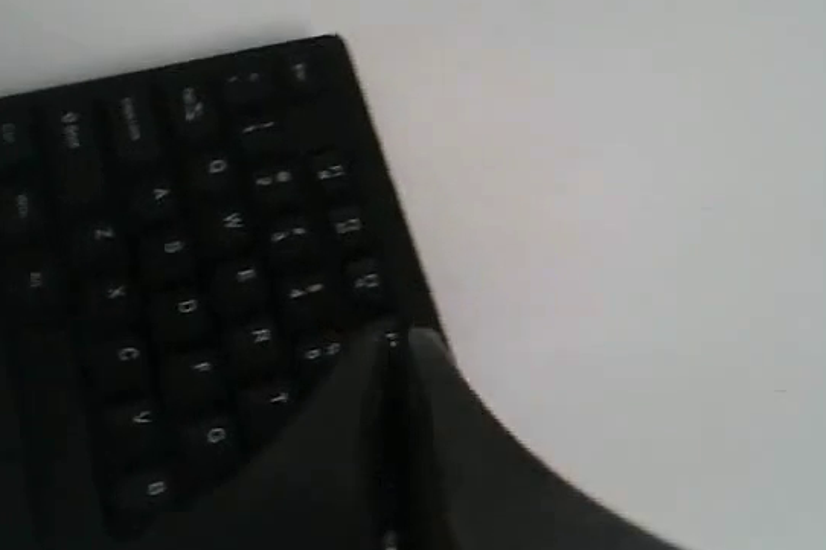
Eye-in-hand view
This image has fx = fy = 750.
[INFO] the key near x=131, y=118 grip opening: 1.4 cm
